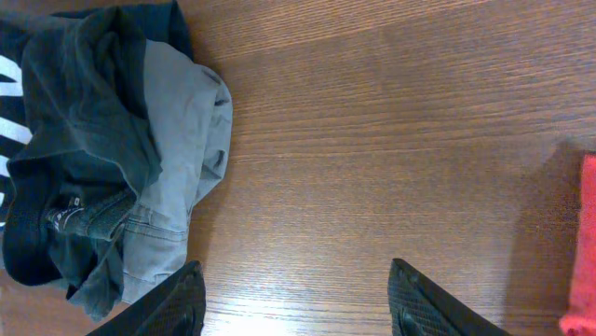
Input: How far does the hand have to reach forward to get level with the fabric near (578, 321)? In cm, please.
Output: approximately 7.7 centimetres
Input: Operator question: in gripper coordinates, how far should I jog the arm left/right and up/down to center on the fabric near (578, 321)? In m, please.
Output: 0.203 metres to the right, 0.123 metres down
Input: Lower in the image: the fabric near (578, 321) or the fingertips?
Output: the fabric near (578, 321)
